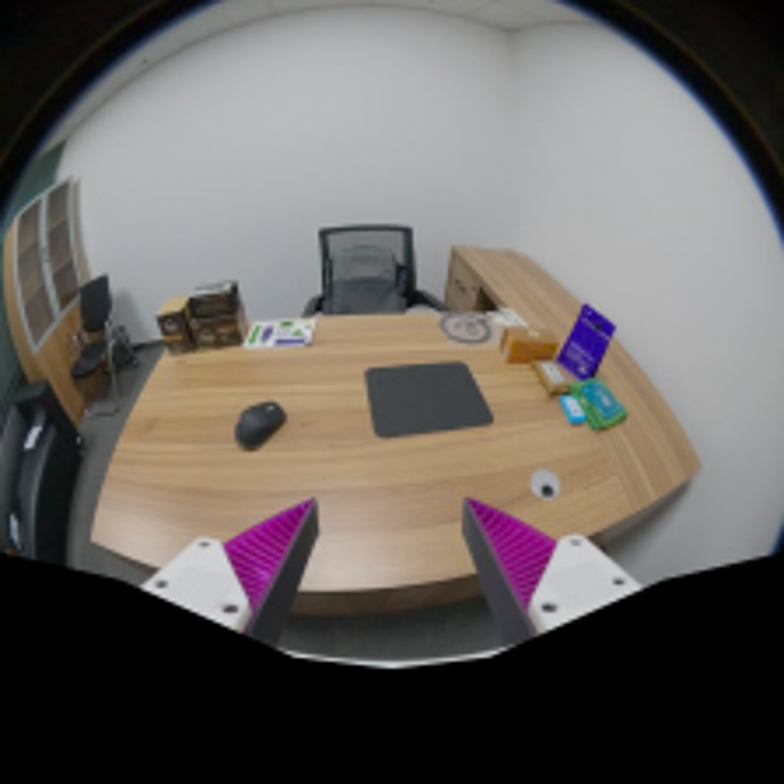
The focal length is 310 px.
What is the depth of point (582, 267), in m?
1.124
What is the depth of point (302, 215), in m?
1.572
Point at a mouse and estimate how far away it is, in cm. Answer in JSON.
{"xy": [257, 421], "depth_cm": 54.0}
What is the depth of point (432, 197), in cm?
159.9
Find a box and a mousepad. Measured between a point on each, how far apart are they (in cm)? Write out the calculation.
Box: pixel (519, 344), depth: about 74.0 cm
Mousepad: pixel (404, 397), depth: about 66.7 cm
Offset across the image: about 33.1 cm
Depth offset = 74.0 - 66.7 = 7.3 cm
Straight-line distance = sqrt(offset across the image^2 + depth offset^2) = sqrt(33.1^2 + 7.3^2) = 33.9 cm
